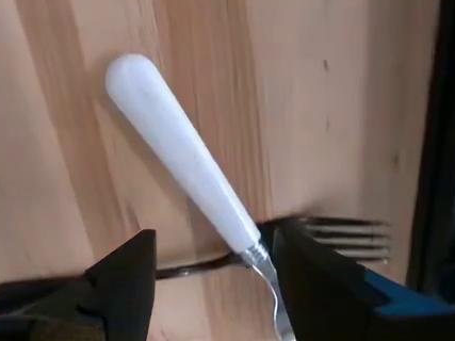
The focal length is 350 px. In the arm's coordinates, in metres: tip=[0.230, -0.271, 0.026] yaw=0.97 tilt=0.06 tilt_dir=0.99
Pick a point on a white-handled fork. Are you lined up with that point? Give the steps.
White-handled fork: at (182, 151)
Going straight down, the gripper lands at: (206, 202)
Error right in the image: about -0.010 m
Error up in the image: about 0.021 m
Image right, in the arm's axes = (cos(yaw), sin(yaw)) = (cos(0.97), sin(0.97)) = (0.565, 0.825)
Image up, in the arm's axes = (-sin(yaw), cos(yaw)) = (-0.825, 0.565)
Move = error right * image right + error up * image up = -0.010 * (0.565, 0.825) + 0.021 * (-0.825, 0.565) = (-0.023, 0.004) m
New position = tip + move = (0.230, -0.271) + (-0.023, 0.004) = (0.207, -0.267) m
Distance to move = sqrt((-0.023)^2 + 0.004^2) = 0.023 m
Lined up (within 0.02 m)? 0.023 >= 0.02, so no
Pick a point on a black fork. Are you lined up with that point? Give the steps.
Black fork: at (198, 270)
Going straight down, the gripper lands at: (206, 202)
Error right in the image: about -0.002 m
Error up in the image: about -0.036 m
Image right, in the arm's axes = (cos(yaw), sin(yaw)) = (cos(0.97), sin(0.97)) = (0.565, 0.825)
Image up, in the arm's axes = (-sin(yaw), cos(yaw)) = (-0.825, 0.565)
Move = error right * image right + error up * image up = -0.002 * (0.565, 0.825) + (-0.036) * (-0.825, 0.565) = (0.029, -0.022) m
New position = tip + move = (0.230, -0.271) + (0.029, -0.022) = (0.259, -0.293) m
Distance to move = sqrt(0.029^2 + (-0.022)^2) = 0.036 m
Lined up (within 0.02 m)? 0.036 >= 0.02, so no
